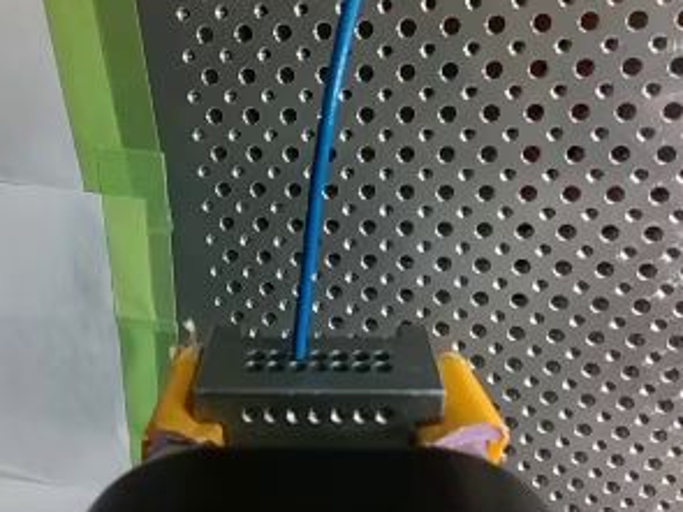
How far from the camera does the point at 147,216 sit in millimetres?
397

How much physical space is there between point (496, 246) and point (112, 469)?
0.316 m

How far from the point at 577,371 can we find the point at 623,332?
1.32 inches

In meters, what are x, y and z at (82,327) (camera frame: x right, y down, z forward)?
(-0.168, 0.046, 0.443)

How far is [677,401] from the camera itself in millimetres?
389

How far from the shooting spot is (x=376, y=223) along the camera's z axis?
1.231ft

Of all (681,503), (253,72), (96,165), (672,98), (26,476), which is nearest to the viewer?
(672,98)

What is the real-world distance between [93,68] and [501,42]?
0.682ft

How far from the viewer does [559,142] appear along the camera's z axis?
0.343 meters

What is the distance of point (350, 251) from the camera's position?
0.384 metres

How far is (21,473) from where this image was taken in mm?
517

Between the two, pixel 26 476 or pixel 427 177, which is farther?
pixel 26 476

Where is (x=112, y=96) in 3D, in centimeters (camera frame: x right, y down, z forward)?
(-12.3, -8.5, 37.1)

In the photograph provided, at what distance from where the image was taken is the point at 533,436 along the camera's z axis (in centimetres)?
41.4

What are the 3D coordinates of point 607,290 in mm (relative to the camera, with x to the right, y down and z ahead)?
(138, 18, 369)

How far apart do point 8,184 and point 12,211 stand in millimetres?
18

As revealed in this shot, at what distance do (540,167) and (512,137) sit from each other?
2.0cm

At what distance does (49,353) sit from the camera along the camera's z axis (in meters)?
0.460

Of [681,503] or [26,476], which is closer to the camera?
[681,503]

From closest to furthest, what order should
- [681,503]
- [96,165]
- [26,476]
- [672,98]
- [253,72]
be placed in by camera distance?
[672,98], [253,72], [96,165], [681,503], [26,476]

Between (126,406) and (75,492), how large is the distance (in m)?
0.104

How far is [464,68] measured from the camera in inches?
13.21
